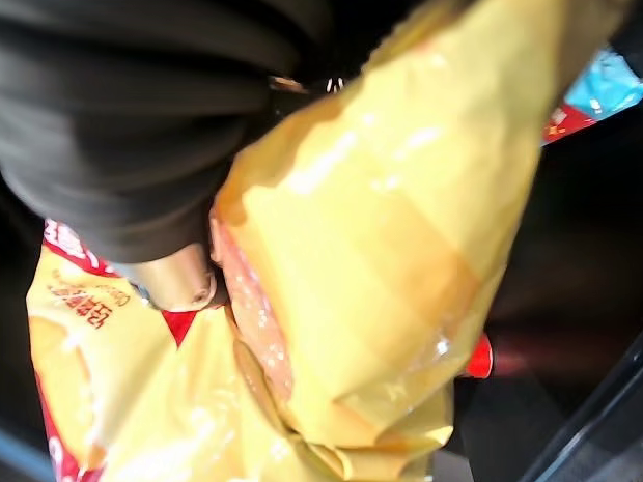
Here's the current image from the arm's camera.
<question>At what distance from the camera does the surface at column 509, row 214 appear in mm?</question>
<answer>68 mm.</answer>
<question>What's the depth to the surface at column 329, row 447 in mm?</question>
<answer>80 mm.</answer>
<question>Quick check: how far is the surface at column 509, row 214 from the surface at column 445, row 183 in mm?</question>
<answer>16 mm.</answer>
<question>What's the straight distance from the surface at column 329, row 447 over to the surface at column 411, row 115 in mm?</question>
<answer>78 mm.</answer>
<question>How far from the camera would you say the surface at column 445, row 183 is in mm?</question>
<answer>63 mm.</answer>
